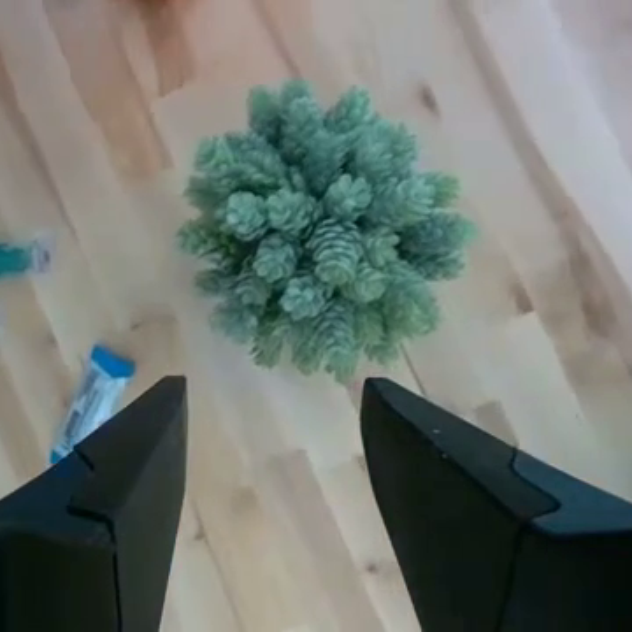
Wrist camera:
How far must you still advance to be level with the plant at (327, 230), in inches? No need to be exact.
6 inches
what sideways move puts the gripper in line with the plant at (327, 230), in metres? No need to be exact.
0.03 metres right
